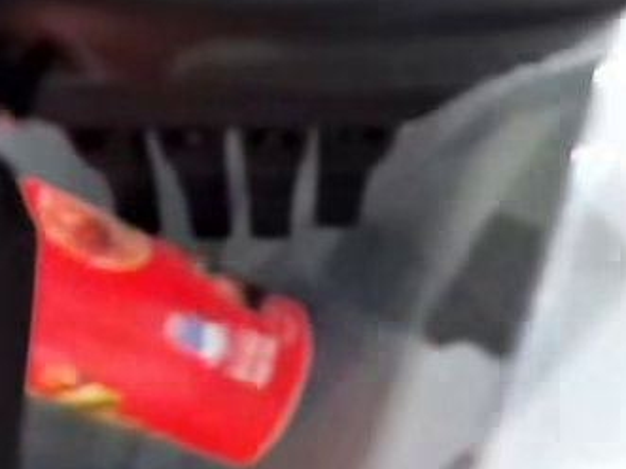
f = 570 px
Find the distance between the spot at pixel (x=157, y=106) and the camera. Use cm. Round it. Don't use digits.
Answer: Seven centimetres
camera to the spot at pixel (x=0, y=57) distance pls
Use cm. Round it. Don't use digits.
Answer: Six centimetres
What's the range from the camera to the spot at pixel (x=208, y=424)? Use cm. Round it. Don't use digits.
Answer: Eighteen centimetres
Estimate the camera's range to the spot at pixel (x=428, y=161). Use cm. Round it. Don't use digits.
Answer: Nineteen centimetres
